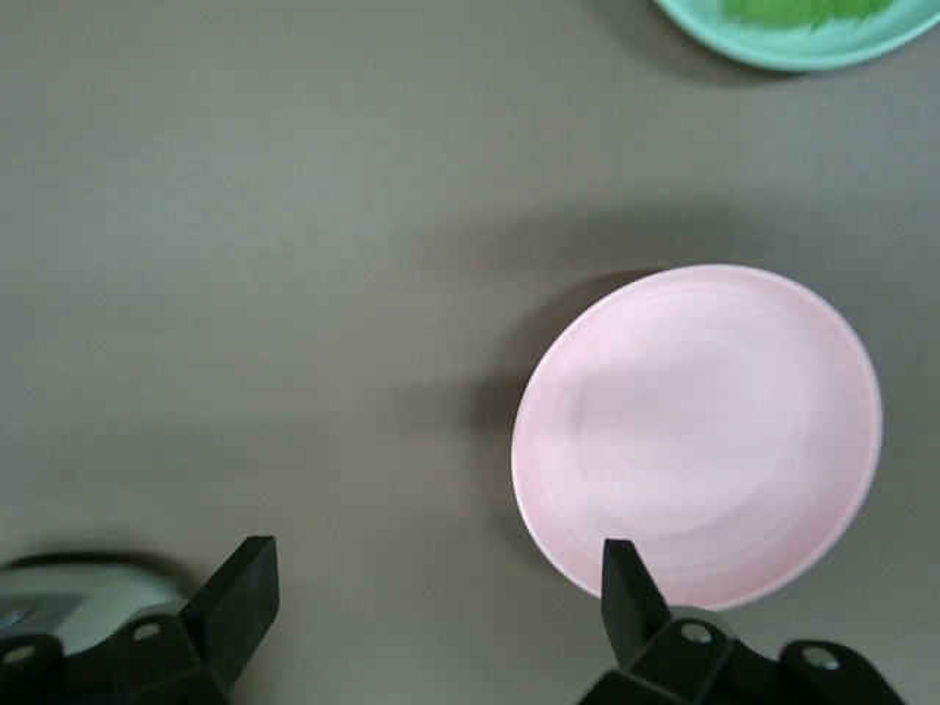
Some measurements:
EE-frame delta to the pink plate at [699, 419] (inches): right 5.5, up 0.5, forward 6.4
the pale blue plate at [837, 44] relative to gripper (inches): right 7.3, up 8.0, forward 5.0
